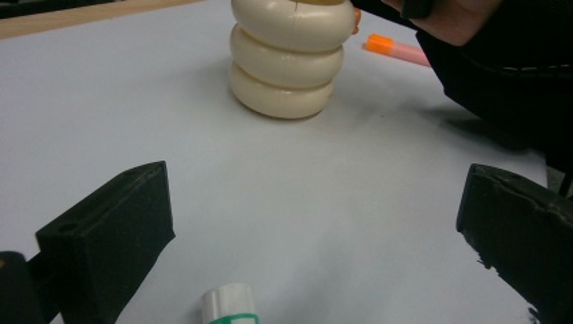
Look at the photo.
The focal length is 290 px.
| camera range to the surface at column 125, row 282 | 6.6 centimetres |
| front-most of the surface at column 147, row 95, the surface at column 287, row 178 | The surface at column 287, row 178 |
| the surface at column 438, row 119 depth beyond the surface at column 408, row 292 | 15.2 centimetres |
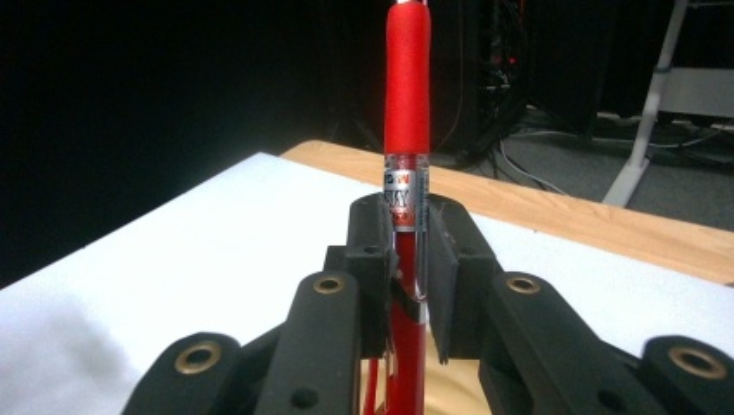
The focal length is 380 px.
| camera range to the surface at column 186, row 33 | 72.0 centimetres |
| front-most of the surface at column 470, row 70, the surface at column 63, row 344 | The surface at column 63, row 344 |
| the surface at column 135, row 37 depth beyond the surface at column 303, row 211 | 22.5 centimetres |
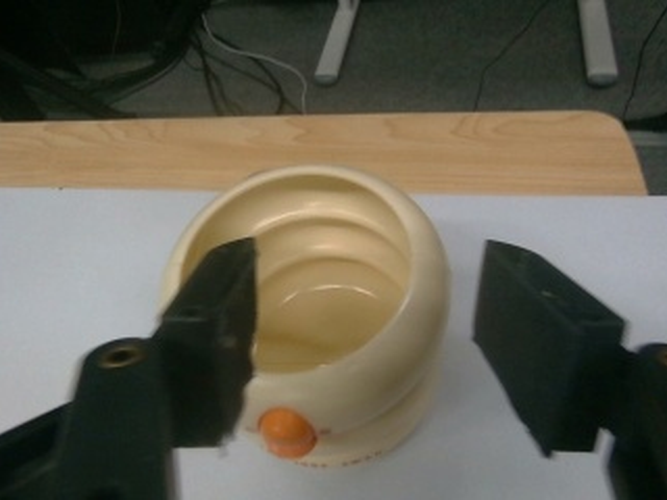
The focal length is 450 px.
| camera range to the surface at column 53, row 105 | 142.4 centimetres |
| front-most of the surface at column 19, row 209, the cream ribbed holder at column 340, row 271 | The cream ribbed holder at column 340, row 271 |
| the surface at column 601, row 103 depth beyond the surface at column 636, row 265 | 93.2 centimetres |
